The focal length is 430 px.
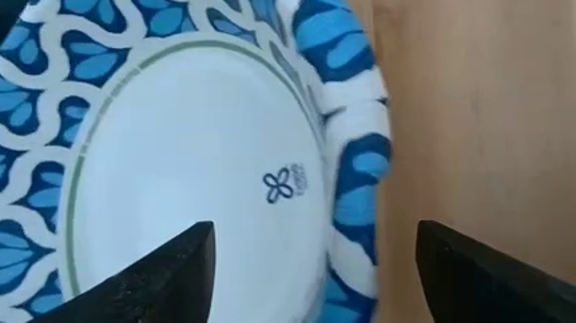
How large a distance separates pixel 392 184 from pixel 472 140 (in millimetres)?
24

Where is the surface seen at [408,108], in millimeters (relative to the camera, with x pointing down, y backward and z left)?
(-15, -124, -34)

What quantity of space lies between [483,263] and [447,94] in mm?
54

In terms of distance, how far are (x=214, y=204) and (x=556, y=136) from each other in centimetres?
10.2

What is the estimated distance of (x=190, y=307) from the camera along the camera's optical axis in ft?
0.273

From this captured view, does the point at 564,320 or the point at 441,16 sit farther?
the point at 441,16

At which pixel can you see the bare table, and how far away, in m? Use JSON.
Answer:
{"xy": [471, 120], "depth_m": 0.115}

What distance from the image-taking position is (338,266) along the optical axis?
82mm

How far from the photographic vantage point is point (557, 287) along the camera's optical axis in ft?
0.233

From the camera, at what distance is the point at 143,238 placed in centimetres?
16.2

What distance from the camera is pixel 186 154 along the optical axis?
15.7 centimetres

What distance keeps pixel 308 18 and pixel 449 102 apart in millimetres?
50

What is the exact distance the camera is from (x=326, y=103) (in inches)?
3.50

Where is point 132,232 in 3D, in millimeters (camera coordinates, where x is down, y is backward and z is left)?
(27, -164, 59)

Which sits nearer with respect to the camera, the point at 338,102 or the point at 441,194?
the point at 338,102

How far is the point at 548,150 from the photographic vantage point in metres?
0.105

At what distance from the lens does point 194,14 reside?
141 mm

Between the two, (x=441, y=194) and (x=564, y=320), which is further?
(x=441, y=194)
